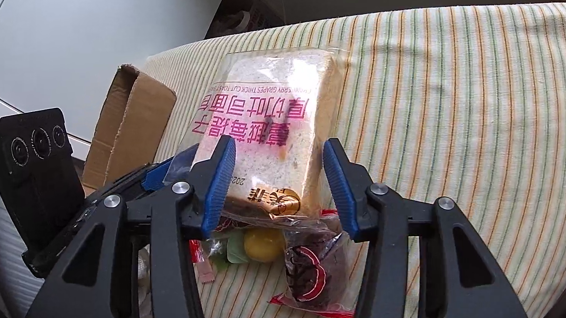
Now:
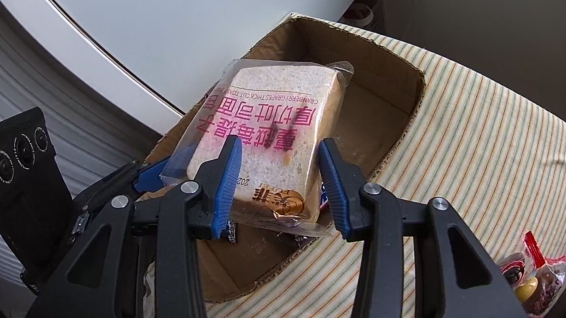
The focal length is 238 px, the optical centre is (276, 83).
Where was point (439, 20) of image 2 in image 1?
out of view
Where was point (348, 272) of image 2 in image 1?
hidden
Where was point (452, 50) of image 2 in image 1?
[339, 5]
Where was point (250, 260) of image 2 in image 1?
hidden
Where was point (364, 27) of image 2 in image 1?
[245, 29]
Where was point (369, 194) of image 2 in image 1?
on the gripper
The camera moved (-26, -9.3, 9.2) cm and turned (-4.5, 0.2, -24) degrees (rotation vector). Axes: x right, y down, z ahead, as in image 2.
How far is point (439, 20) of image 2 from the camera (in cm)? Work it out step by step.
Match in image 1: out of view, so can't triangulate
Estimated depth ≈ 54.5 cm
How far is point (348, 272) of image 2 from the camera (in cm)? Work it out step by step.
Match in image 1: hidden, so can't triangulate
Estimated depth ≈ 14.6 cm
